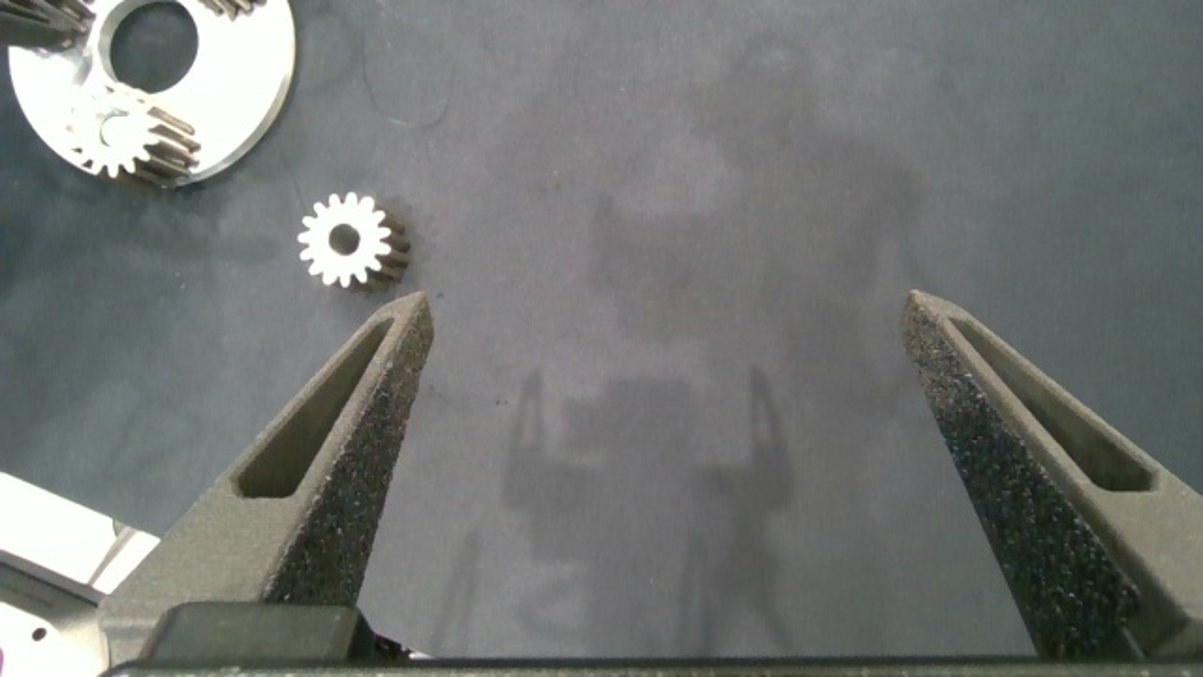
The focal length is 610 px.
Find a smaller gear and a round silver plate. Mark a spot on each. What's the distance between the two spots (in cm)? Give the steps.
Smaller gear: at (352, 237), depth ≈ 28.1 cm
Round silver plate: at (228, 96), depth ≈ 29.7 cm
Gap across the image ≈ 10.0 cm
Depth gap = 29.7 - 28.1 = 1.6 cm
Distance = √(gap across the image² + depth gap²) = √(10.0² + 1.6²) = 10.1 cm
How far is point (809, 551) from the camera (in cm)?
28.3
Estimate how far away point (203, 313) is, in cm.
29.9
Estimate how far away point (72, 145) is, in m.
0.286
